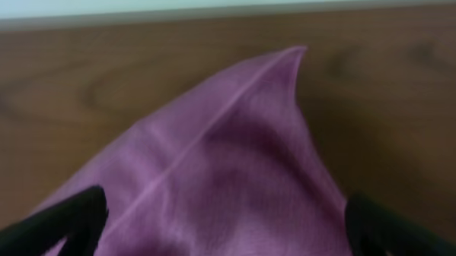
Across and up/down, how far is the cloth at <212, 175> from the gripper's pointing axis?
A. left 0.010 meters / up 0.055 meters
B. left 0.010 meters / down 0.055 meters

B.

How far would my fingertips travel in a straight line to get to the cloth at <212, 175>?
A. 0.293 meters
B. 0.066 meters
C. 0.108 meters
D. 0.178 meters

C.

